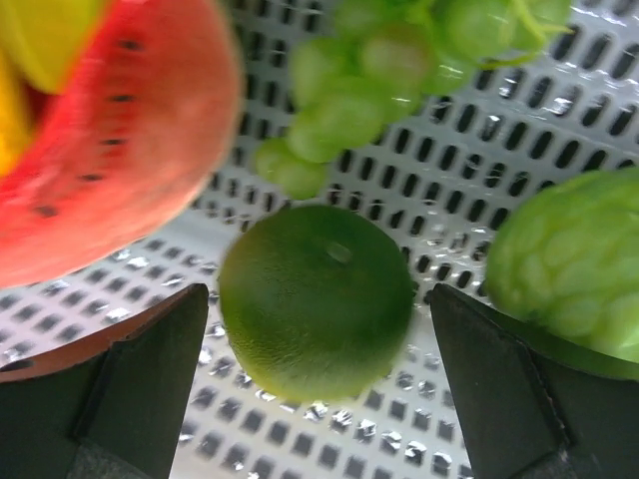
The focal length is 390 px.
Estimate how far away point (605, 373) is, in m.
0.066
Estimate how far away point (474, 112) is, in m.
0.141
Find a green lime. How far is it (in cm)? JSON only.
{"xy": [319, 309], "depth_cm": 12.3}
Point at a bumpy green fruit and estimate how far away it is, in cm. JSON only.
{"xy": [564, 259], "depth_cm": 9.2}
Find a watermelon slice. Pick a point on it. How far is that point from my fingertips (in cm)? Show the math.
Where the fingertips would meet: at (318, 294), depth ≈ 14.9 cm
Watermelon slice: at (109, 130), depth ≈ 12.4 cm
Forward = object depth - fingertip depth = 12.4 - 14.9 = -2.5 cm
Right of the fingertips ≈ -6.7 cm
Down from the fingertips ≈ -5.6 cm
Distance = sqrt(forward^2 + right^2 + down^2) = sqrt((-2.5)^2 + (-6.7)^2 + (-5.6)^2) = 9.1 cm
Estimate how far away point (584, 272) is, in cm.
8.8
